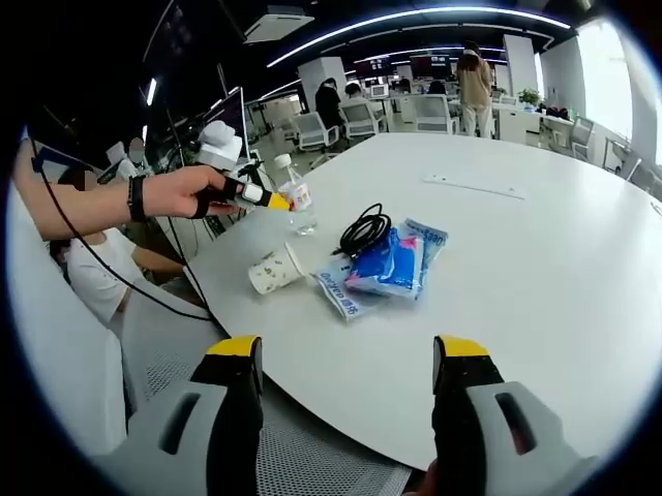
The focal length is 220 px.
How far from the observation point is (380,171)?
0.671m

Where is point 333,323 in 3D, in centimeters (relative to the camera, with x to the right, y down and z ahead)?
(-1.0, 11.3, 28.3)

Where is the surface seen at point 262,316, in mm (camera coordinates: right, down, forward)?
(-126, 120, 318)

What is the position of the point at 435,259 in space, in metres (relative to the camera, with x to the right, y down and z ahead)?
(0.152, 0.030, 0.329)

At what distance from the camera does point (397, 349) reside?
0.760 ft

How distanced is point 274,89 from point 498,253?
6.135 meters

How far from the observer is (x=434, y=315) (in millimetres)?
254

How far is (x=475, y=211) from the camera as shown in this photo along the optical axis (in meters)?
0.401

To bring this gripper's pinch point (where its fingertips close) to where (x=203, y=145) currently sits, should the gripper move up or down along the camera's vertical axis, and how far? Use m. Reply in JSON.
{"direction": "up", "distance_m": 0.199}

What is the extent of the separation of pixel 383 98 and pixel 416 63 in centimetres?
86.6

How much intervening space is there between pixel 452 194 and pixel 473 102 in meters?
2.411

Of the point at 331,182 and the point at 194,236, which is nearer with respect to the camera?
the point at 331,182

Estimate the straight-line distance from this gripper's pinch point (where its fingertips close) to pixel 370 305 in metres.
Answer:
0.162

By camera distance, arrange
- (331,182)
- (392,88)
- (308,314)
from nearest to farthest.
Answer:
(308,314) → (331,182) → (392,88)

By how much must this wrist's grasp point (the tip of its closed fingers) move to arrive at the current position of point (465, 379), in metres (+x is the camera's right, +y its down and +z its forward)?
(0.037, -0.002, -0.066)

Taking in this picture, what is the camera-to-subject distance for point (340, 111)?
107.68 inches

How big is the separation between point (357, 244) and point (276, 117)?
18.388 ft

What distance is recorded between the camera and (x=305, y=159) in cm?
386.6

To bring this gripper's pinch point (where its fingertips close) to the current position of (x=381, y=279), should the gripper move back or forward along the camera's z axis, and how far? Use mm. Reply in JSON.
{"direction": "forward", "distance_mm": 141}

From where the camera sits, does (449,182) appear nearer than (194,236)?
Yes

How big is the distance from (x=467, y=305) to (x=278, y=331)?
0.266 metres

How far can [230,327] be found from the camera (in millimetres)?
310

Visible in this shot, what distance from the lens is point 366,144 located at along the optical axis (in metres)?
1.007

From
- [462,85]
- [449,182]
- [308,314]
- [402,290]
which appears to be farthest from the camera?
[462,85]

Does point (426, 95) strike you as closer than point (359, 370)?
No

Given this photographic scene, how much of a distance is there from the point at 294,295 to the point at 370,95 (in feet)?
12.344

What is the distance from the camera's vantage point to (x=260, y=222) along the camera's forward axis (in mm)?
578
